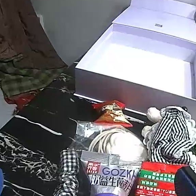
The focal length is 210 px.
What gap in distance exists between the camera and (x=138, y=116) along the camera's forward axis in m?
0.339

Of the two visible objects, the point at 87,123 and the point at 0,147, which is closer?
the point at 87,123

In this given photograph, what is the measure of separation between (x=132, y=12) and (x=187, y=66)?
23.7 centimetres

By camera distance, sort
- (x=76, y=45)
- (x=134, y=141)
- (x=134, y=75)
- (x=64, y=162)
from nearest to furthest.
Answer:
1. (x=64, y=162)
2. (x=134, y=141)
3. (x=134, y=75)
4. (x=76, y=45)

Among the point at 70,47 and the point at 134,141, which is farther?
the point at 70,47

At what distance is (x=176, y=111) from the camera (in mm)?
262

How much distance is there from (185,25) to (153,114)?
0.379m

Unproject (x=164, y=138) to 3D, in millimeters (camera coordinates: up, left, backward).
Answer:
(-49, -81, -242)

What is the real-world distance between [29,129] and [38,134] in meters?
0.017

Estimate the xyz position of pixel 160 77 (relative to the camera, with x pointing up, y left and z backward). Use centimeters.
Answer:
(4.4, -13.2, -42.3)

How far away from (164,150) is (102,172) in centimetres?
7.7

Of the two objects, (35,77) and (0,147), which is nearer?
(0,147)

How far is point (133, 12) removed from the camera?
58.0 centimetres

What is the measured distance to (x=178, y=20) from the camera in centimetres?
56.4

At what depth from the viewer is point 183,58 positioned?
47.5cm

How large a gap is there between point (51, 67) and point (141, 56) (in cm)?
52.3

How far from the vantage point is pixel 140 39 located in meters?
0.489

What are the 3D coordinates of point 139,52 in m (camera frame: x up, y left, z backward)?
(0.110, -0.100, -0.491)

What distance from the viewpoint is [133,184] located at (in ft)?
0.688

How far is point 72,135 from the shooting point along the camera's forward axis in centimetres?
30.3

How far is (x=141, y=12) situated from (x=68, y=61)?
1.739 feet

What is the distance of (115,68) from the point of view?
436 mm

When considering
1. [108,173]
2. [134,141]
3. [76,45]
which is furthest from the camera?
[76,45]
